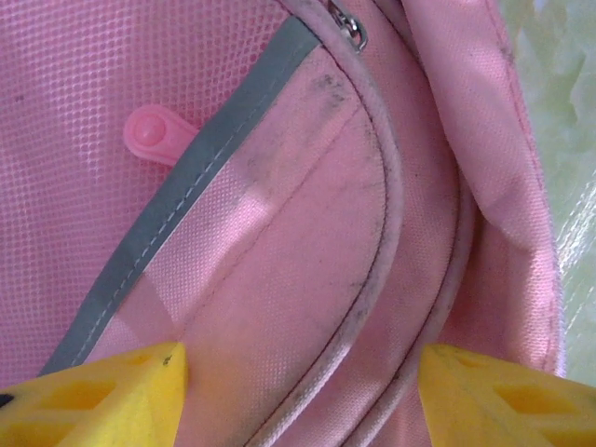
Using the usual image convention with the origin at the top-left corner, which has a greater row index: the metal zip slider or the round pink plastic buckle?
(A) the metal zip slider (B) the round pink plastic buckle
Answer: (B) the round pink plastic buckle
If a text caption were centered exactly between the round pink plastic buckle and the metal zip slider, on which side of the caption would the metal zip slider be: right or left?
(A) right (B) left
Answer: (A) right
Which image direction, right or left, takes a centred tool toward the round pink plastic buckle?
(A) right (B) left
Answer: (B) left
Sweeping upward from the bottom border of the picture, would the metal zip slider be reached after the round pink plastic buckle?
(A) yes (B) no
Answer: (A) yes
